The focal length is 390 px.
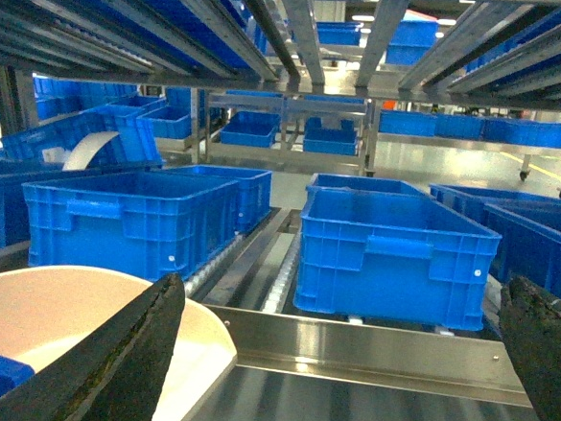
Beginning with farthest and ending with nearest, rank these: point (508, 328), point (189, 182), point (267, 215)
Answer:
point (267, 215) > point (189, 182) > point (508, 328)

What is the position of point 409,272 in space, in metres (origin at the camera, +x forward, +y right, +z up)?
(0.622, 0.211, -0.102)

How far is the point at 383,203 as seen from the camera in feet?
3.375

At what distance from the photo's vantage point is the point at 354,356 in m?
0.587

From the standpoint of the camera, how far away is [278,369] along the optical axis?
597 mm

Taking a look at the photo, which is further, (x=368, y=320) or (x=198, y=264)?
(x=198, y=264)

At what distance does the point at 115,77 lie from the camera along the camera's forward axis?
1.477 metres

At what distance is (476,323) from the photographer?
0.609 metres

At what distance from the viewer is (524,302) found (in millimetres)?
88

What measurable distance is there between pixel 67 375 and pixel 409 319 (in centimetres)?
63.7

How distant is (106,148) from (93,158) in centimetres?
7.2

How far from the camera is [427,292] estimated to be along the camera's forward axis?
0.615 m

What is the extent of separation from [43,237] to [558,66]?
1.186 m

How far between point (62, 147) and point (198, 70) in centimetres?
55.0

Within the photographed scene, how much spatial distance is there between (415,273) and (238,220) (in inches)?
24.58

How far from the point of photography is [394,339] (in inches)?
22.19

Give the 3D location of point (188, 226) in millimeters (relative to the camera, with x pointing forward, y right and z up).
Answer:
(734, -174, -31)

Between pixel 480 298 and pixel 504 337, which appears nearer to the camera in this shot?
pixel 504 337

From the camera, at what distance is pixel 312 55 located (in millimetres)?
926

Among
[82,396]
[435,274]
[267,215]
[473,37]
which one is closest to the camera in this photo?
[82,396]

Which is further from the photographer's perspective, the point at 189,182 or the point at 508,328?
the point at 189,182

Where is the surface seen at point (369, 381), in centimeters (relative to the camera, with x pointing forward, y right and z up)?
(58.8, 13.9, -26.6)

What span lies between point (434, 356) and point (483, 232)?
218mm
